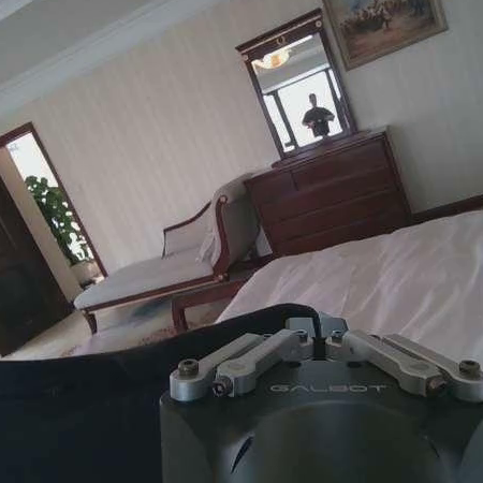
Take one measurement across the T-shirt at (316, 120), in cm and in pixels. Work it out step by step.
True size ≈ 22.1 cm
Edge pixels: (314, 135), (319, 108)
Size in pixels = √((319 - 314)² + (135 - 108)²) = 27 px
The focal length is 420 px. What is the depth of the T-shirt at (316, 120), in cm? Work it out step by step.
Distance from the camera = focal length · true size / size in pixels = 420 · 22.1 / 27 = 343.8 cm
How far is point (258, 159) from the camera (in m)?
3.660
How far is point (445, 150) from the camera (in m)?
3.279
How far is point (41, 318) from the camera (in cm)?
447.9
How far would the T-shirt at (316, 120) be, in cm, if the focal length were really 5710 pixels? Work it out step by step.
Distance from the camera = focal length · true size / size in pixels = 5710 · 22.1 / 27 = 4673.7 cm
